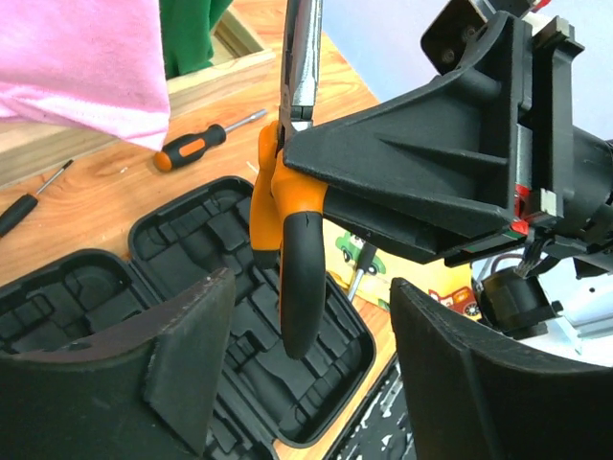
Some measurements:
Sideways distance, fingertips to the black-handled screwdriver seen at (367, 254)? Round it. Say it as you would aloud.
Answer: right: seven centimetres
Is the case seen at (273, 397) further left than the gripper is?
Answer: yes
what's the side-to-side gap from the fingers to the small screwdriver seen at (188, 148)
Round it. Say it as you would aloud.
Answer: left: fourteen centimetres
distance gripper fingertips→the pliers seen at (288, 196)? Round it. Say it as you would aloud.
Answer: four centimetres
